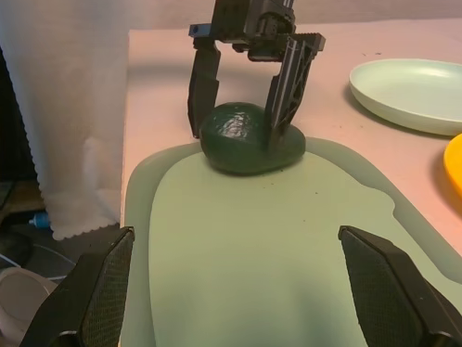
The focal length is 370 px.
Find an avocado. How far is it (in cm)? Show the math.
Position in the image: (235, 132)
Edge pixels: (200, 138), (304, 138)
Apparent size = 304 − 200 = 104 px
Actual size ≈ 8.8 cm
Depth = focal length × actual size ÷ apparent size = 370 × 8.8 ÷ 104 = 31.3 cm
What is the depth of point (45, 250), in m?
1.12
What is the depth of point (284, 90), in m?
0.27
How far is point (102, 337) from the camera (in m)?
0.10
